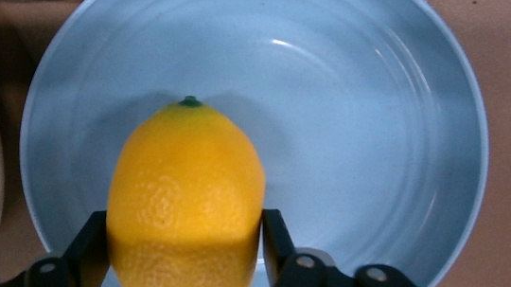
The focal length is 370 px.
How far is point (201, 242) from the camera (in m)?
0.12
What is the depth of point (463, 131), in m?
0.15
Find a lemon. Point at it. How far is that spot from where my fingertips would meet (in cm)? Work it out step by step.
Where the fingertips would meet: pixel (186, 224), depth ≈ 16.4 cm
Lemon: pixel (187, 188), depth ≈ 12.4 cm
Ahead = object depth − fingertip depth = 12.4 − 16.4 = -4.0 cm
Right of the fingertips ≈ 0.3 cm
Down from the fingertips ≈ -2.7 cm
Total distance = √(ahead² + right² + down²) = √((-4.0)² + 0.3² + (-2.7)²) = 4.8 cm
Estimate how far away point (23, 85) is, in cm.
17.6
